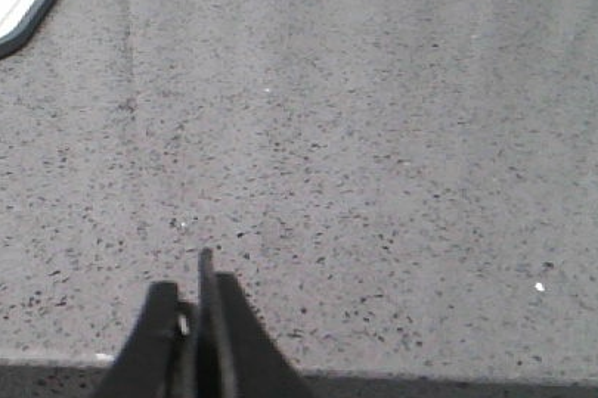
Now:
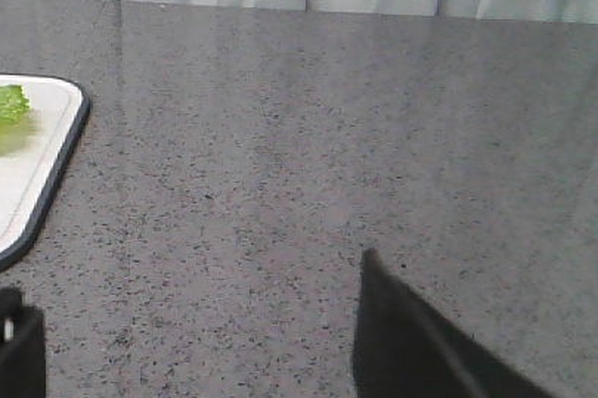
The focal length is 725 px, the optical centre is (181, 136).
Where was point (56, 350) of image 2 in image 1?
[53, 115]
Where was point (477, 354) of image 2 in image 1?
on the gripper
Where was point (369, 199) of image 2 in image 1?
[393, 2]
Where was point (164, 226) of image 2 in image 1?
[169, 27]
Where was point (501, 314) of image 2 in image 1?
[546, 76]
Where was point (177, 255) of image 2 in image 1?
[185, 47]
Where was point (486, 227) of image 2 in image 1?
[523, 17]
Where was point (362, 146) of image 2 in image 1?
out of view
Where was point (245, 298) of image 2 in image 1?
[261, 73]
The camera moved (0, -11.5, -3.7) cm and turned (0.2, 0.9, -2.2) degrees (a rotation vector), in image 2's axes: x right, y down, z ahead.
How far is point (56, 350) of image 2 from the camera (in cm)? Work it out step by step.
Match in image 1: (53, 115)
Lens distortion: small
With the camera's turn undone = (53, 115) rotated by (-0.2, -0.9, 2.2) degrees = (42, 112)
Shift in y = 112 - 350 = -238 px
Pixels from centre = 112 - 136 = -24 px
Depth = (focal length × move down - pixels from centre × move ahead) / shift = (725 × (-11.5) - (-24) × (-3.7)) / (-238) = (-8337.5 - 88.8) / (-238) = -8426.3 / (-238) = 35.4 cm
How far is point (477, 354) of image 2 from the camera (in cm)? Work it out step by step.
Match in image 1: it moves with the camera, so can't triangulate
Estimated depth ≈ 8.7 cm
